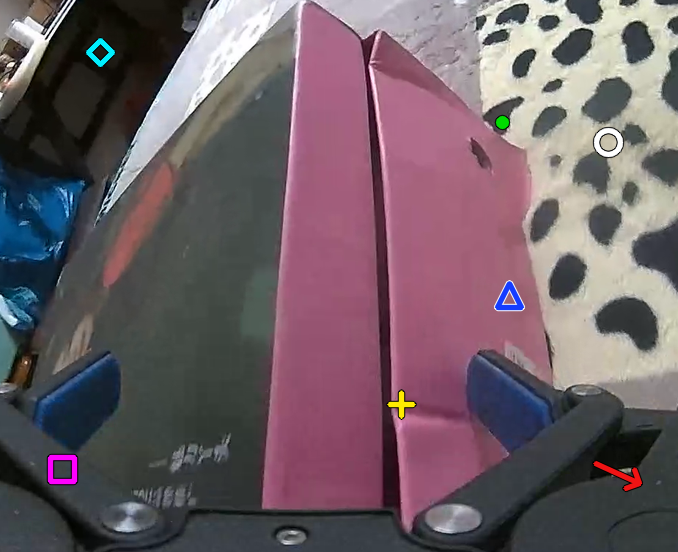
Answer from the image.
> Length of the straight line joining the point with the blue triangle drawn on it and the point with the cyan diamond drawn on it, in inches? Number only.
79.9
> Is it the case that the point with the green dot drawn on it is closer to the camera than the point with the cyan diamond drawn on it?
yep
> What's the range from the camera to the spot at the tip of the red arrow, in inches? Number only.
2.4
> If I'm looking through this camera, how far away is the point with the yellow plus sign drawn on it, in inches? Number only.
5.0
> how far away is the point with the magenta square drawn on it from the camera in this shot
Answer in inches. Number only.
2.5
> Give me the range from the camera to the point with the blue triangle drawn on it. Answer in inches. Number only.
7.3
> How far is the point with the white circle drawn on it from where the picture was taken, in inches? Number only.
9.3
